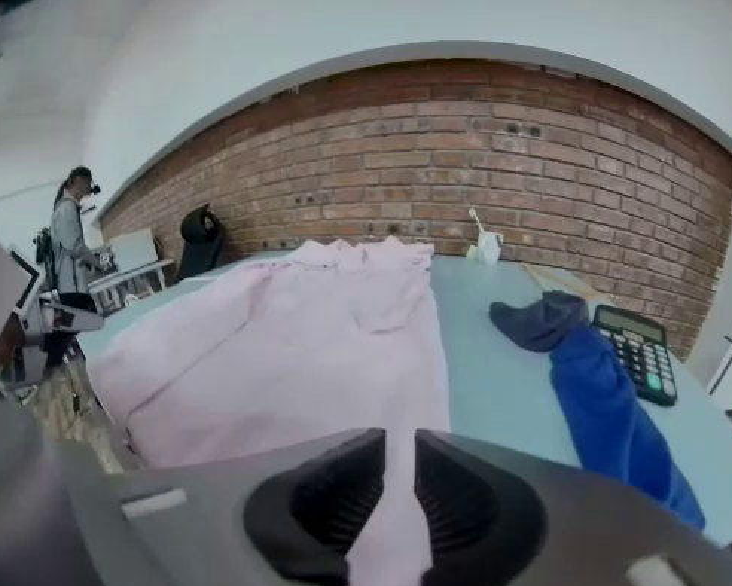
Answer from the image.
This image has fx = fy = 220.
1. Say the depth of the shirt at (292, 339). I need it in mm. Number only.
274
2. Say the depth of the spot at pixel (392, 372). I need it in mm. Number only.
205
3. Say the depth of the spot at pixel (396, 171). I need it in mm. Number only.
736
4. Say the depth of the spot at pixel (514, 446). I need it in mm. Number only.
121
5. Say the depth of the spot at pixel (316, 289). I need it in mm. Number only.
429
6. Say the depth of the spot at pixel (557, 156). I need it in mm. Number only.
519
